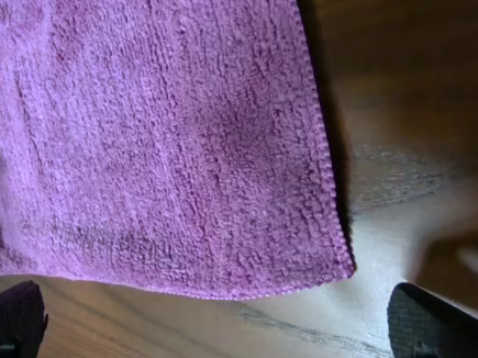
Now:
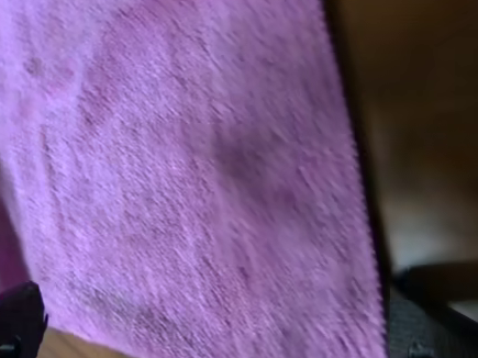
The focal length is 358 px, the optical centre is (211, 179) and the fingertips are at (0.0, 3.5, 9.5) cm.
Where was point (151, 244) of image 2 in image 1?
[126, 167]
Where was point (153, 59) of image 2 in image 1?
out of view
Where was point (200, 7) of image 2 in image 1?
out of view
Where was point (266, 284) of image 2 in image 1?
[234, 182]
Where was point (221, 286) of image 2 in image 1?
[194, 193]
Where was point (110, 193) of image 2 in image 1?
[85, 126]
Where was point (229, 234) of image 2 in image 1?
[198, 140]
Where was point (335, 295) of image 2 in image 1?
[294, 174]
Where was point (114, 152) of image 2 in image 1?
[87, 84]
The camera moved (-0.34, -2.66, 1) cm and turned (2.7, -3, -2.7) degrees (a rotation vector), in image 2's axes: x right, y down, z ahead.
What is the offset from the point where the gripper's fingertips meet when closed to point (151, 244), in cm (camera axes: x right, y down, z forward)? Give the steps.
Match in image 1: (126, 167)
Lens distortion: small
Without the rotation = (126, 167) rotated by (-2.7, 3, 2.7) degrees = (146, 180)
Shift in y = 180 - 244 = -64 px
Pixels from centre = 180 - 179 = 1 px
Depth = (focal length * move down - pixels from centre * move ahead) / shift = (358 * (-2.66) - 1 * 1) / (-64) = (-952.28 - 1) / (-64) = -953.28 / (-64) = 14.9 cm
Right of the camera = (x - centre x) * depth / focal length = (151 - 211) * 14.9 / 358 = -2.5 cm
Down from the camera = (y - centre y) * depth / focal length = (244 - 179) * 14.9 / 358 = 2.7 cm
From the fingertips = (right, down, depth) - fingertips = (-2.5, 2.7, 14.9) - (0.0, 3.5, 9.5) = (-2.5, -0.8, 5.4) cm
Would closing now pinch that exact spot? no
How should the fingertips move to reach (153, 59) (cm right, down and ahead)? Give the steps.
Match in image 1: out of view, so can't triangulate
Estimated depth: about 13.2 cm
Right of the camera = (x - centre x) * depth / focal length = (153 - 211) * 13.2 / 358 = -2.1 cm
Down from the camera = (y - centre y) * depth / focal length = (59 - 179) * 13.2 / 358 = -4.4 cm
From the fingertips = (right, down, depth) - fingertips = (-2.1, -4.4, 13.2) - (0.0, 3.5, 9.5) = (-2.1, -7.9, 3.7) cm
Would closing now pinch that exact spot? no
